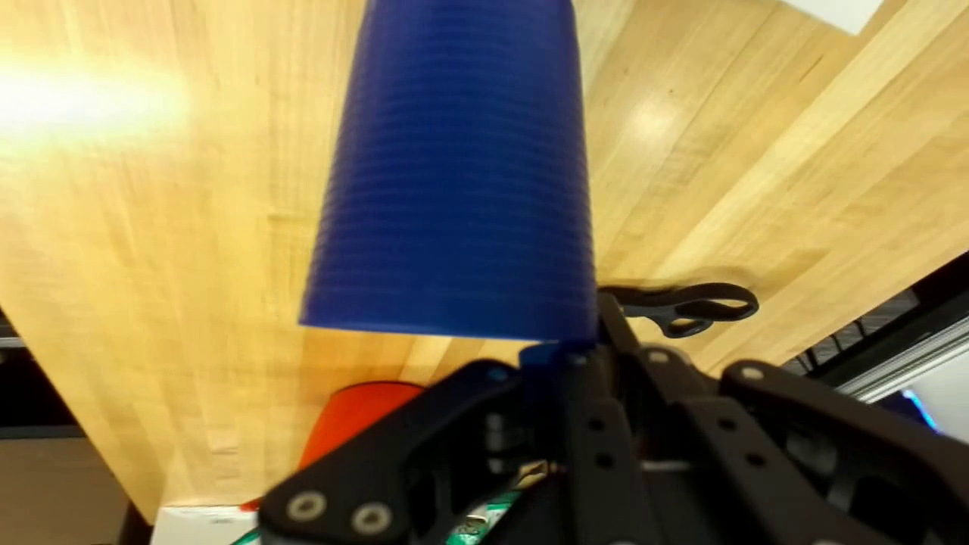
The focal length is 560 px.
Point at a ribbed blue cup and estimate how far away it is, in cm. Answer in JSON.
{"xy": [452, 256], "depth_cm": 11.7}
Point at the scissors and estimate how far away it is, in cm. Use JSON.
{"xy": [684, 309], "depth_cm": 38.3}
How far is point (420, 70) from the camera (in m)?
0.131
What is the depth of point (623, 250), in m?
0.337
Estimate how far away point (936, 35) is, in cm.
23.3
